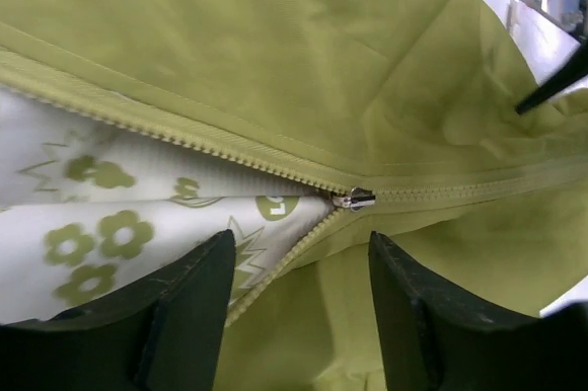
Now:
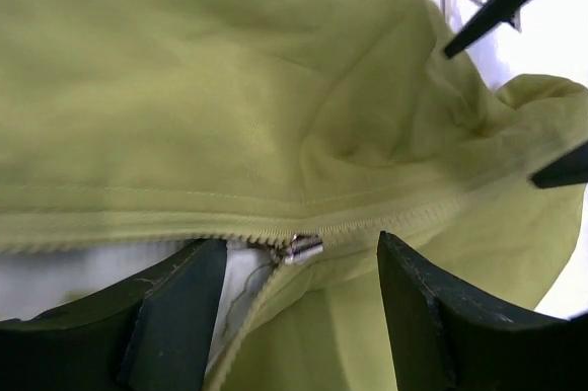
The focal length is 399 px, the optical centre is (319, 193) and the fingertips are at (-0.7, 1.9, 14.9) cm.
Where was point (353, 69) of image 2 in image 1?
[413, 50]
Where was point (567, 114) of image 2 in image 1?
out of view
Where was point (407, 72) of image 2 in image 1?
[459, 63]
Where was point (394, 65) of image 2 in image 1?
[447, 54]
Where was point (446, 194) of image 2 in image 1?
[485, 179]
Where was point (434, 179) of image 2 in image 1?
[477, 164]
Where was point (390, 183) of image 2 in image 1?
[439, 160]
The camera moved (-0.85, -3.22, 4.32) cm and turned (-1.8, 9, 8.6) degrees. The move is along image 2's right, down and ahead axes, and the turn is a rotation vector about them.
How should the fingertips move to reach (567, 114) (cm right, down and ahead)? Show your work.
Match in image 1: out of view, so can't triangulate
Depth ≈ 24.1 cm
Right of the camera ≈ 15.2 cm
Down from the camera ≈ -4.8 cm
Offset = (right, down, depth) - fingertips = (15.2, -4.8, 24.1) - (-0.7, 1.9, 14.9) = (15.9, -6.7, 9.2) cm
Would the fingertips close on that exact spot? no
